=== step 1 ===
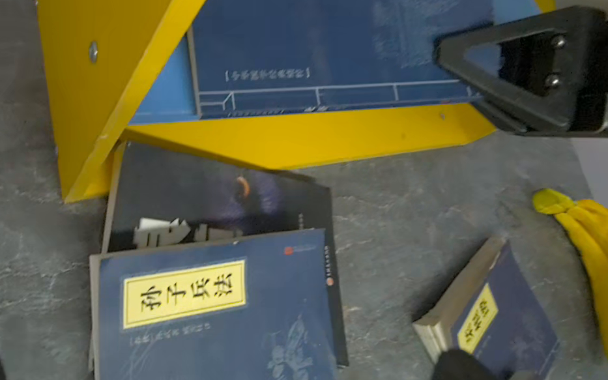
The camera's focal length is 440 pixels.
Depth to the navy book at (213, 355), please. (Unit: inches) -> About 12.5 in.
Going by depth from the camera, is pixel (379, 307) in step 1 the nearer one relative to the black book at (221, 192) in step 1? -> No.
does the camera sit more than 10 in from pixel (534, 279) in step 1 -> Yes.
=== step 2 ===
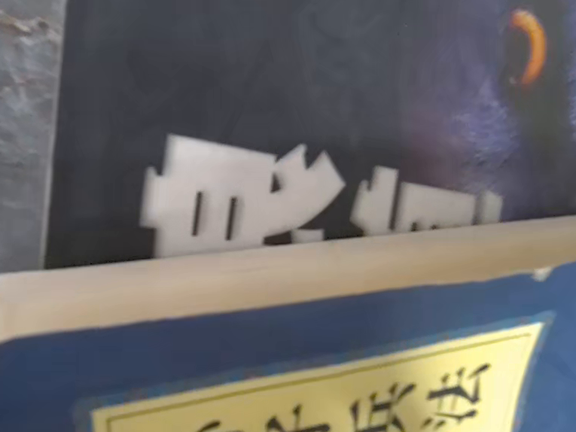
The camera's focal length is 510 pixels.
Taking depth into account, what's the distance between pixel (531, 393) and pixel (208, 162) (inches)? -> About 3.3 in.
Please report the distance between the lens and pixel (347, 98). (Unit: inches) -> About 4.7 in.
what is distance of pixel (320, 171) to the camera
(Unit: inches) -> About 4.6 in.
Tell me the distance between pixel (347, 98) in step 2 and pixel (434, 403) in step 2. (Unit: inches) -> About 2.5 in.
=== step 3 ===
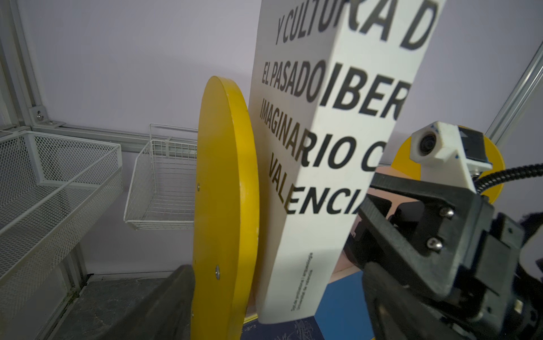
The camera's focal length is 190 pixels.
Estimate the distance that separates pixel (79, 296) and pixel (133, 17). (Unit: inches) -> About 24.5 in.
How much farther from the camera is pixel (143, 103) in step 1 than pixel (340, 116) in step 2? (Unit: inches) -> 3.5 in.
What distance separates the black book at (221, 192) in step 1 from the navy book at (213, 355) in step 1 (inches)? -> About 4.5 in.
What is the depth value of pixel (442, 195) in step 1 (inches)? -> About 22.5 in.
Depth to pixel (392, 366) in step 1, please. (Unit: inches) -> About 17.6 in.
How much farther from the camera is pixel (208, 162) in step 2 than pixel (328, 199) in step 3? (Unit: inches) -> 1.2 in.
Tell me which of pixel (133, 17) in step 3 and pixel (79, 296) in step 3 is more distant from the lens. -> Pixel (79, 296) in step 3.
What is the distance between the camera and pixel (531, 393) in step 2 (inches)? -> About 4.5 in.
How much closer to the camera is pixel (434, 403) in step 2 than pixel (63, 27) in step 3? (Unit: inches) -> 8.7 in.
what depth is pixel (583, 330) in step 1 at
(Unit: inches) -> About 25.5 in.
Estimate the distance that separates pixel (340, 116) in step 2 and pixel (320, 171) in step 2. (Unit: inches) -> About 0.5 in.
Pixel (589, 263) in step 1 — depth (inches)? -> About 27.1 in.
